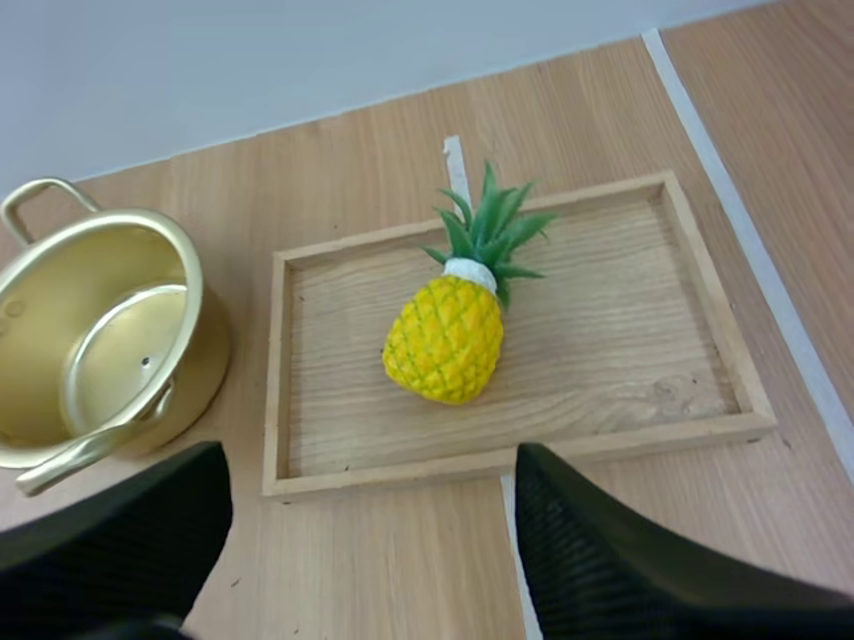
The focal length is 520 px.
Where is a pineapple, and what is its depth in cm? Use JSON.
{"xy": [443, 343], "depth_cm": 25.0}
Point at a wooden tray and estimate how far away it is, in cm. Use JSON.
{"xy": [627, 360], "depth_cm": 28.5}
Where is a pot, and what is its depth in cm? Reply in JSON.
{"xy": [114, 330], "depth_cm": 37.3}
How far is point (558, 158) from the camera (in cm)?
36.3
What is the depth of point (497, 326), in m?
0.267
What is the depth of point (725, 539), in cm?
24.6
